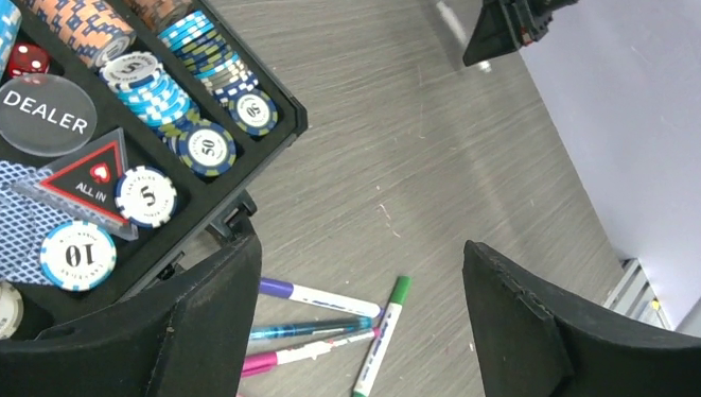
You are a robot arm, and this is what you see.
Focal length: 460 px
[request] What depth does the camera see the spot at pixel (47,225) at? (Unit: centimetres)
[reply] 25.7 cm.
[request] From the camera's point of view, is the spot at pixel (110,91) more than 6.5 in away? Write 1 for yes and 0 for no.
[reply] 1
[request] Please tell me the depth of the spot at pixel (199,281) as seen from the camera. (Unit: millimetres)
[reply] 102 mm.
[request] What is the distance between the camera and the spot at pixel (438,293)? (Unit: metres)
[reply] 0.472 m.
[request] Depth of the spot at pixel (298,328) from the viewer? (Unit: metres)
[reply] 0.372 m.
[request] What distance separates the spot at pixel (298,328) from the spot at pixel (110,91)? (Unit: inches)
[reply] 8.6 in.
